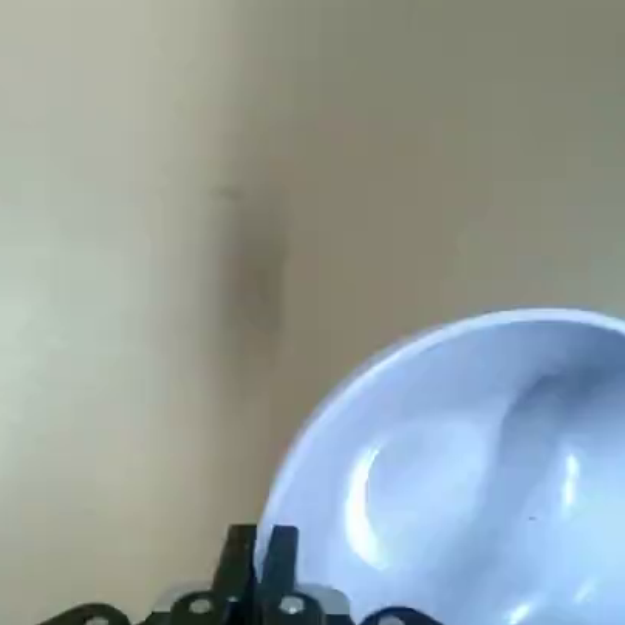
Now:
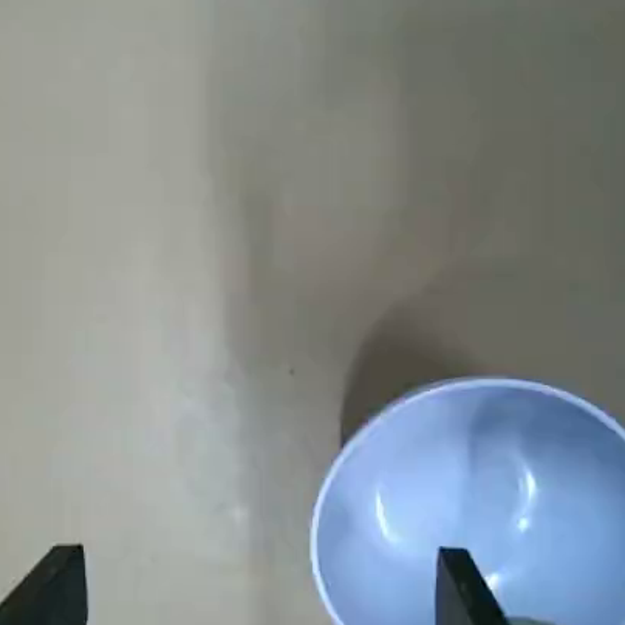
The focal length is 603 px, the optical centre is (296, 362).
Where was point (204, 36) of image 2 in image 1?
out of view
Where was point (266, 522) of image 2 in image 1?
out of view
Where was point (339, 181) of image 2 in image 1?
out of view
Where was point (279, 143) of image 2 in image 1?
out of view
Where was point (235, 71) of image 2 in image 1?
out of view
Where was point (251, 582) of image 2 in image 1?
out of view
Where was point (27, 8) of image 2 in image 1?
out of view
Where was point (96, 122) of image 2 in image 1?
out of view
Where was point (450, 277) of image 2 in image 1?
out of view
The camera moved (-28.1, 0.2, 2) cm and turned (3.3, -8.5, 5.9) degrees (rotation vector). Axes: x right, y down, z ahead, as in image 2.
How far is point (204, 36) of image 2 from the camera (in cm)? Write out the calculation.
Match in image 1: out of view, so can't triangulate
Depth by eye ≈ 25.1 cm
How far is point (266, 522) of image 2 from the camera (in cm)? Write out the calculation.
Match in image 1: out of view, so can't triangulate
Depth by eye ≈ 30.1 cm
